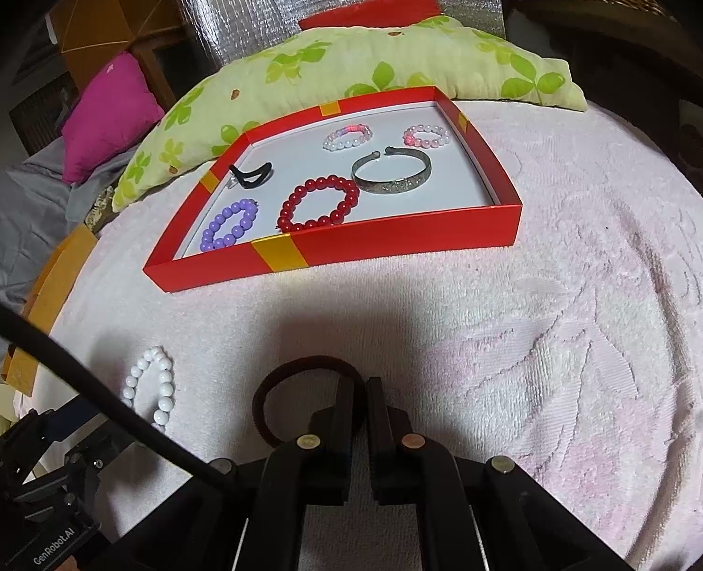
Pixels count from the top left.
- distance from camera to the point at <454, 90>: 31.3cm.
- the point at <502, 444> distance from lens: 9.1cm.
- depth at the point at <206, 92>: 37.1cm.
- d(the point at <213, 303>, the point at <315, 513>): 14.7cm.
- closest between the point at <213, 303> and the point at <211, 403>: The point at <211, 403>.
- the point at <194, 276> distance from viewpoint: 18.8cm.
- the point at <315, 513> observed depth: 9.3cm.
